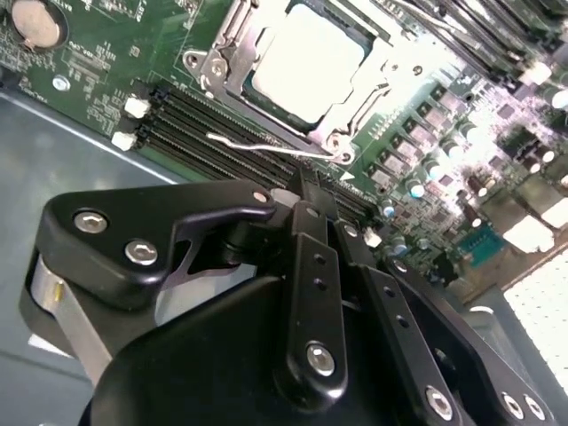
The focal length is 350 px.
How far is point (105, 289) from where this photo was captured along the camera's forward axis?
6.8 centimetres

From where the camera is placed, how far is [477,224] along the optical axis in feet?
0.681

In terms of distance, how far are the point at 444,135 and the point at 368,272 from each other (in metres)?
0.124

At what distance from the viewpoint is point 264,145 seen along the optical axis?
192mm

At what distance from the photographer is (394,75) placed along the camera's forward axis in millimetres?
167

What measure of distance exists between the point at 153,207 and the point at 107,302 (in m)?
0.025

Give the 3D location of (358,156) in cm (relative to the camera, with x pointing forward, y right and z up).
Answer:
(19.7, 4.3, 3.1)

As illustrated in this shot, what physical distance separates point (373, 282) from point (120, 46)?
0.159 metres

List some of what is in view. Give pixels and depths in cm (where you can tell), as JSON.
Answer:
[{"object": "motherboard socket", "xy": [359, 97], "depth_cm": 17.3}, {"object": "cpu", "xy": [306, 54], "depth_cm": 16.0}, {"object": "thin wire lever", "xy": [280, 150]}]

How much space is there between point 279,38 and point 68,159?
121 mm

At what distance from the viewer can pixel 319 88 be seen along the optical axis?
0.553ft

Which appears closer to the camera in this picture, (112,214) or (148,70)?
(112,214)

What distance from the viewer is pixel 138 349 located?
0.188 ft

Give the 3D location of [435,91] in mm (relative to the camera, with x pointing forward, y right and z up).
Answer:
(176, 77, 60)

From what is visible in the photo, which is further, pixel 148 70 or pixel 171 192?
pixel 148 70

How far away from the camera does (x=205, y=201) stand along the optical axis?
97mm

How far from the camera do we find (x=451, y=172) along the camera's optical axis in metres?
0.202

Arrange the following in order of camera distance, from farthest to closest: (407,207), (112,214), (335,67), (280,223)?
(407,207) → (335,67) → (280,223) → (112,214)
